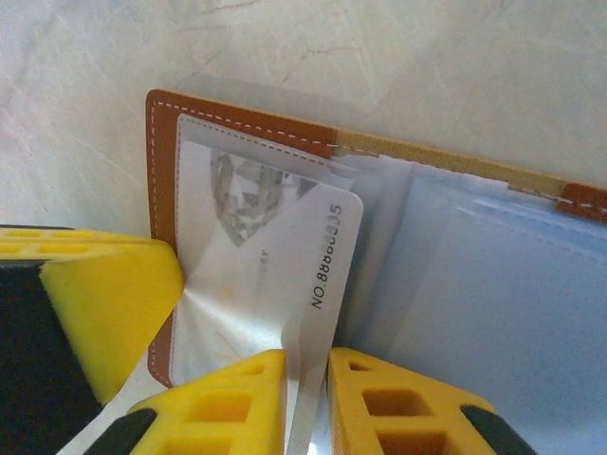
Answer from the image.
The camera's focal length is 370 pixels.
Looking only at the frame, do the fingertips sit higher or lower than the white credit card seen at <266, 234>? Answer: lower
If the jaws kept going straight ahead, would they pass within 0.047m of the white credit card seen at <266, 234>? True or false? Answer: true
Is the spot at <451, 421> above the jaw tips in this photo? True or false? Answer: false
